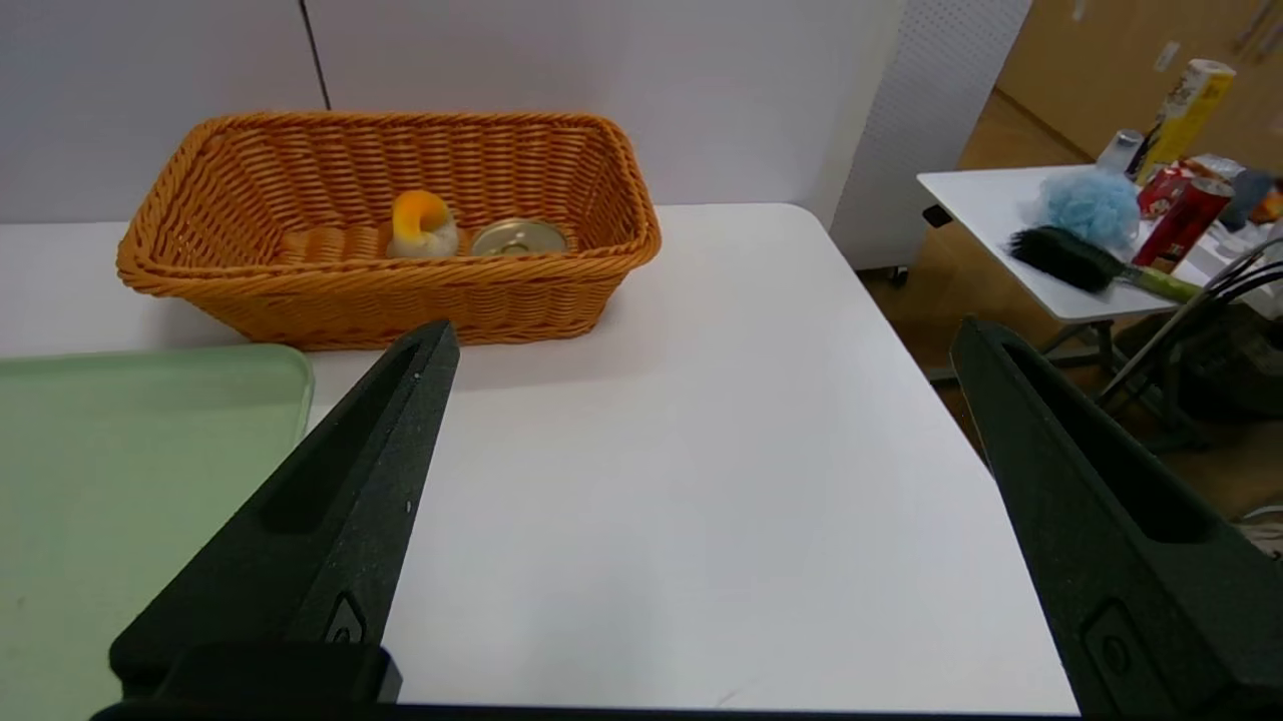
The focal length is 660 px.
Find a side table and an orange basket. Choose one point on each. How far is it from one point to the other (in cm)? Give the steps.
Side table: at (1002, 201), depth ≈ 117.4 cm
Orange basket: at (381, 301), depth ≈ 38.0 cm
Difference across the image ≈ 84.1 cm
Depth difference = 117.4 - 38.0 = 79.4 cm
Straight-line distance = √(difference across the image² + depth difference²) = √(84.1² + 79.4²) = 115.7 cm
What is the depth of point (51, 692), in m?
0.267
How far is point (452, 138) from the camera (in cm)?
48.9
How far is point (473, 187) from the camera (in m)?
0.511
